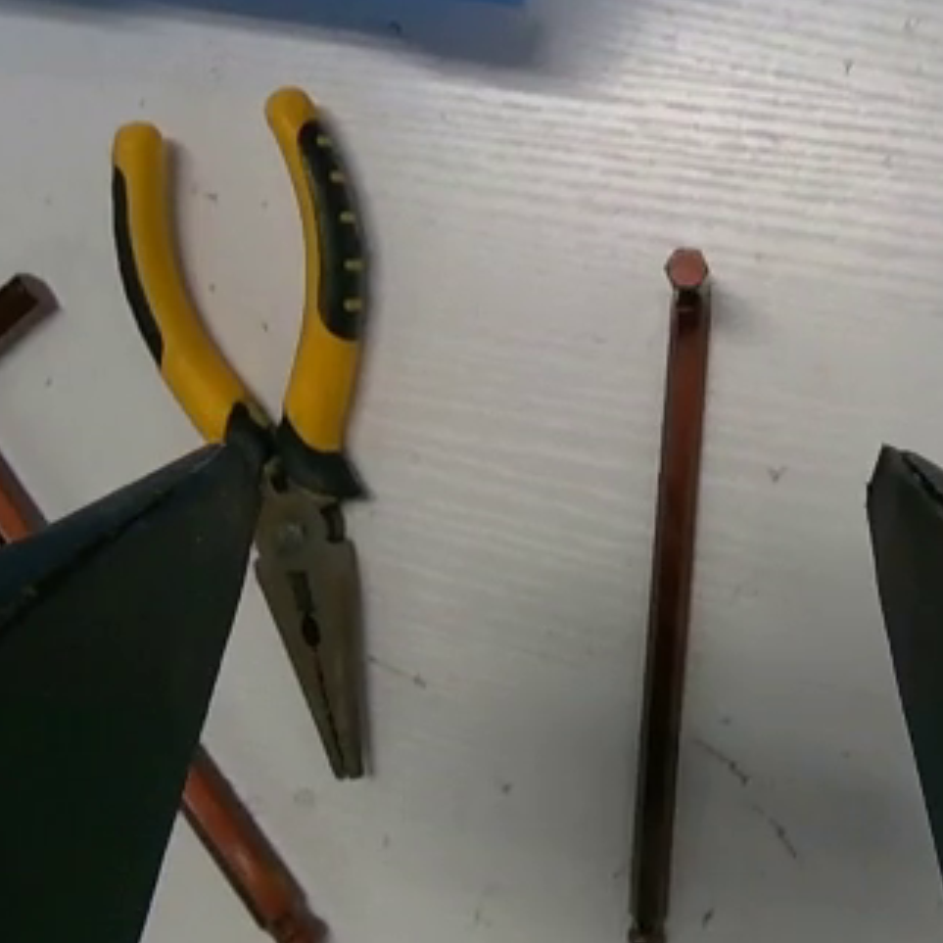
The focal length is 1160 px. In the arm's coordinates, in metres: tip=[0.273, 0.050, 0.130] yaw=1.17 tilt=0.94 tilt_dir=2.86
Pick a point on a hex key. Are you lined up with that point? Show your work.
Hex key: pixel (230, 835)
Going straight down, the gripper lands at: (664, 442)
Gap right in the image ≈ -0.105 m
Gap up in the image ≈ -0.096 m
Image right, in the arm's axes = (cos(yaw), sin(yaw)) = (cos(1.17), sin(1.17)) = (0.390, 0.921)
Image up, in the arm's axes = (-sin(yaw), cos(yaw)) = (-0.921, 0.390)
Move = gap right * image right + gap up * image up = -0.105 * (0.390, 0.921) + (-0.096) * (-0.921, 0.390) = (0.047, -0.134) m
Goal = tip + move = (0.273, 0.050) + (0.047, -0.134) = (0.320, -0.084) m
Length of the move = sqrt(0.047^2 + (-0.134)^2) = 0.142 m
Lined up (within 0.02 m)? 0.142 >= 0.02, so no
